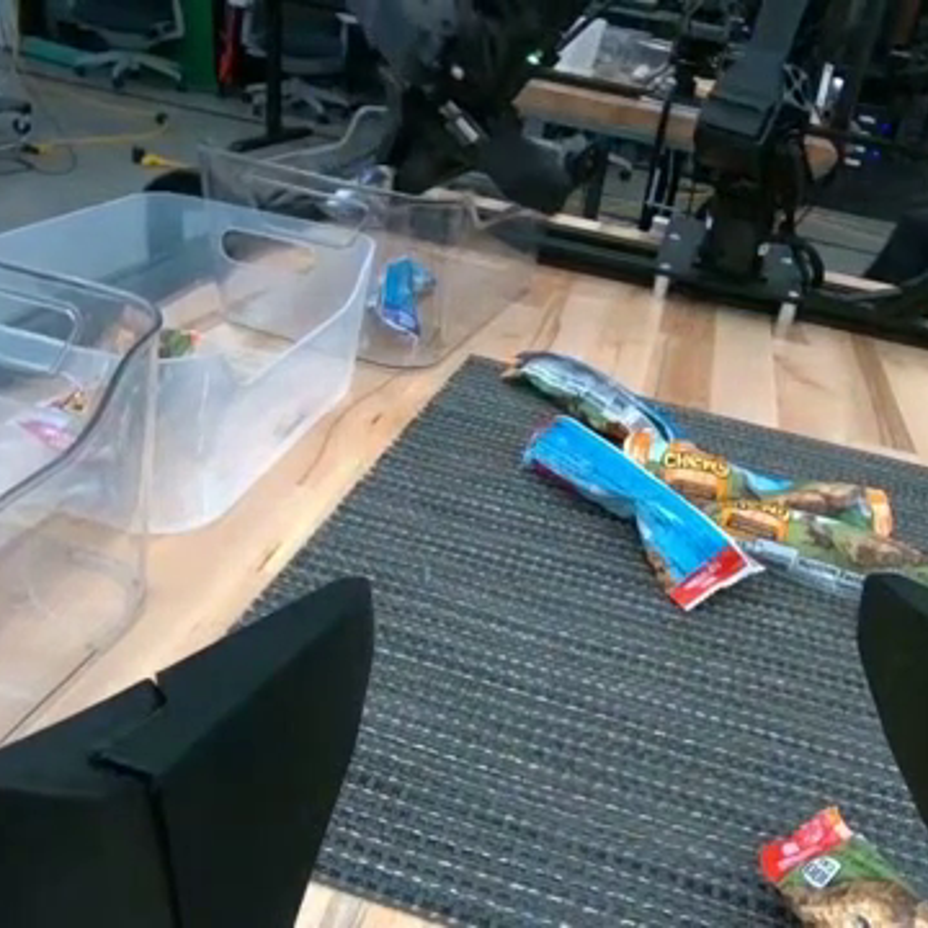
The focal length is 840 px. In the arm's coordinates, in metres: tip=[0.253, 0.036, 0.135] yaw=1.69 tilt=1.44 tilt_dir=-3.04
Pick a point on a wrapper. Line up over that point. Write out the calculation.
Wrapper: at (699, 563)
Where the gripper would land: below the picture
Error right in the picture: about 0.075 m
Error up in the picture: about 0.208 m
Picture right, in the arm's axes = (cos(yaw), sin(yaw)) = (cos(1.69), sin(1.69)) = (-0.119, 0.993)
Picture up, in the arm's axes = (-sin(yaw), cos(yaw)) = (-0.993, -0.119)
Move = error right * picture right + error up * picture up = 0.075 * (-0.119, 0.993) + 0.208 * (-0.993, -0.119) = (-0.215, 0.050) m
Target = tip + move = (0.253, 0.036) + (-0.215, 0.050) = (0.038, 0.086) m
Length of the move = sqrt((-0.215)^2 + 0.050^2) = 0.221 m
Lined up already (within 0.02 m)? 0.221 >= 0.02, so no
